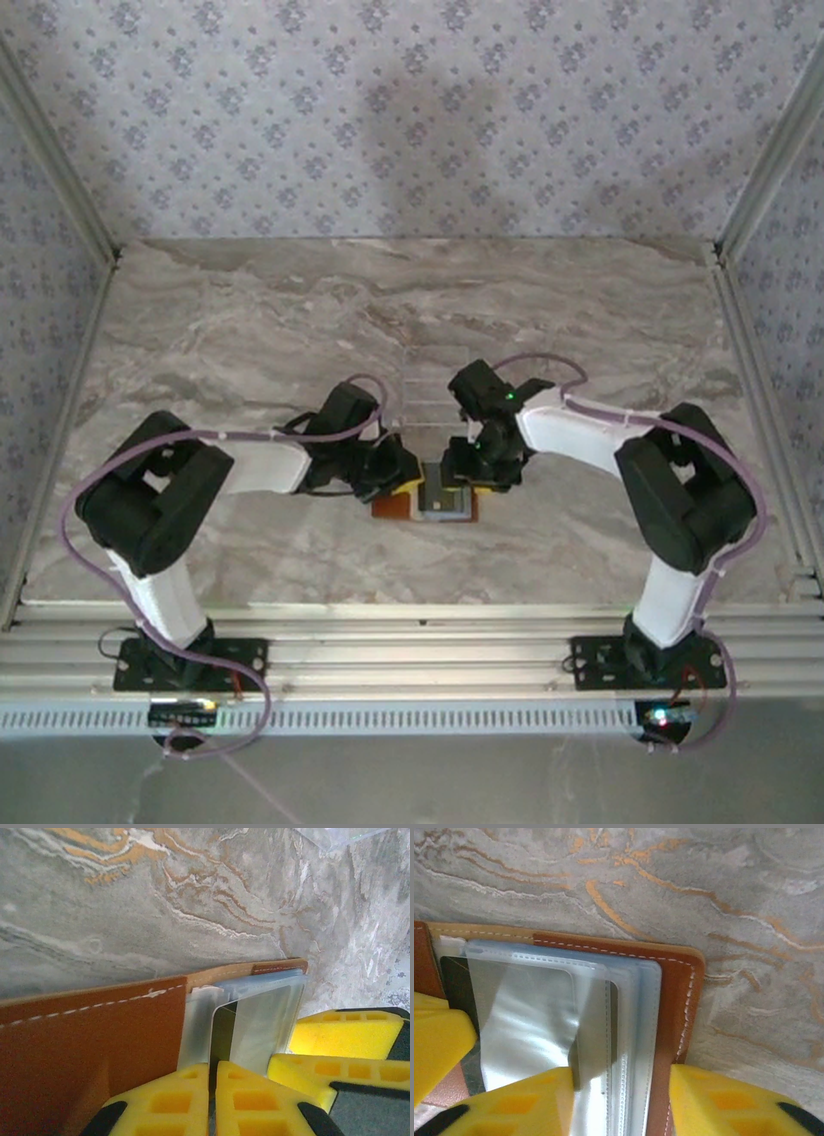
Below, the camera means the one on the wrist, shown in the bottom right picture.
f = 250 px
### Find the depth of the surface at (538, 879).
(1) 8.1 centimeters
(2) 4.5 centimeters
1

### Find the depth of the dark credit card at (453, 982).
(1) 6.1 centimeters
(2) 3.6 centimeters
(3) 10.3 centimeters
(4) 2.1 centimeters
3

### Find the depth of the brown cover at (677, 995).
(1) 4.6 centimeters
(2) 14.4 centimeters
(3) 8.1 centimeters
3

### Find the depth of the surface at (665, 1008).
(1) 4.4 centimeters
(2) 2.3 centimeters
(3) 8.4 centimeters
3

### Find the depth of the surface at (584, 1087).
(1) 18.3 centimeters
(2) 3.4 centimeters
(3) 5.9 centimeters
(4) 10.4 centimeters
4

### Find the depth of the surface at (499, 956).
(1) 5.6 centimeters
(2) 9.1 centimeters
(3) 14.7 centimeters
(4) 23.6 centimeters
2

